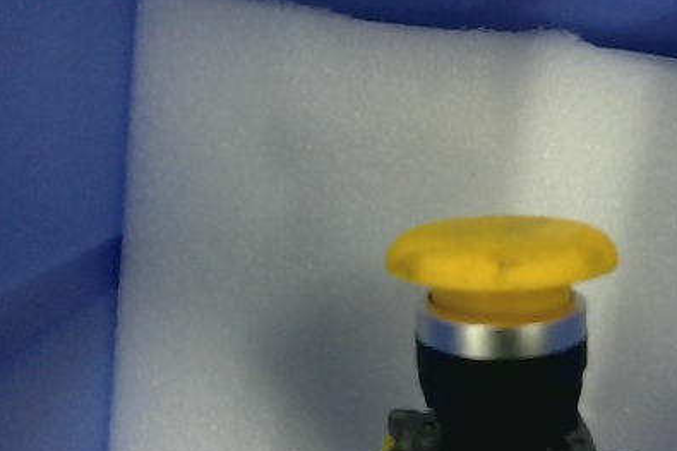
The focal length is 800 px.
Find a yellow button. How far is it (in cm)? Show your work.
Position in the image: (492, 270)
Endpoints: (389, 270), (611, 270)
Size in pixels = 611 - 389 = 222 px
Actual size: about 3.9 cm
Distance from the camera = focal length * actual size / size in pixels = 800 * 3.9 / 222 = 14.1 cm
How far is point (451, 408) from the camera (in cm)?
13.8
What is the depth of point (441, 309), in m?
0.14
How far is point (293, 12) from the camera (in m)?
0.16
